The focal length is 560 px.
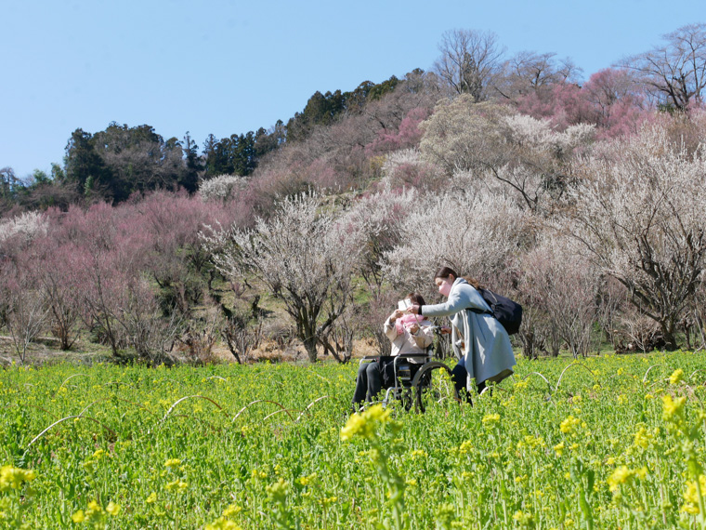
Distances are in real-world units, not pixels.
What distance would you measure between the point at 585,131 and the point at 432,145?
9.13 meters

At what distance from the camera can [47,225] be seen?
34.9m

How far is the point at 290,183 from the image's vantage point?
36.8 metres

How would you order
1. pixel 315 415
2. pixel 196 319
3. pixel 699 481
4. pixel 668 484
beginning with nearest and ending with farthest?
pixel 699 481
pixel 668 484
pixel 315 415
pixel 196 319

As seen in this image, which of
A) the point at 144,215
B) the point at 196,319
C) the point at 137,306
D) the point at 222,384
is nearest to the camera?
the point at 222,384

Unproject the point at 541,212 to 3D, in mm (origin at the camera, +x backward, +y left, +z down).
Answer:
(-25531, -8592, -2397)

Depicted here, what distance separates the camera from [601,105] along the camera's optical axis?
40.0 metres

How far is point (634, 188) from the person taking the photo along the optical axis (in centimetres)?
1655

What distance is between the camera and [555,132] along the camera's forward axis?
111 ft

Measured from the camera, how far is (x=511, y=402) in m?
4.63

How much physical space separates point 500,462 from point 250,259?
53.9ft

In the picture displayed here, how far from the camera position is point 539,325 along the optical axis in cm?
1752

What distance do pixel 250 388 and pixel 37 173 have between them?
141 feet

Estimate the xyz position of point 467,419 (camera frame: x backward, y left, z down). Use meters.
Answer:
(-4.62, -0.95, 1.28)

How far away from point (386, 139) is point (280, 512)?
45701 mm

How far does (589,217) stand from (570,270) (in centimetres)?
194

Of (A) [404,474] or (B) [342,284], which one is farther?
(B) [342,284]

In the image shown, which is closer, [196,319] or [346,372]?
[346,372]

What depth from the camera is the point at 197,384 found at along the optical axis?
31.6ft

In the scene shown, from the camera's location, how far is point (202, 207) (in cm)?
3509

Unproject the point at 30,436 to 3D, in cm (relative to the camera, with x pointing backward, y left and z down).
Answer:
(-537, 310, 165)

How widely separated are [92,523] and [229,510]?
94 cm

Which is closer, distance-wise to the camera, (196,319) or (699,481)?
(699,481)
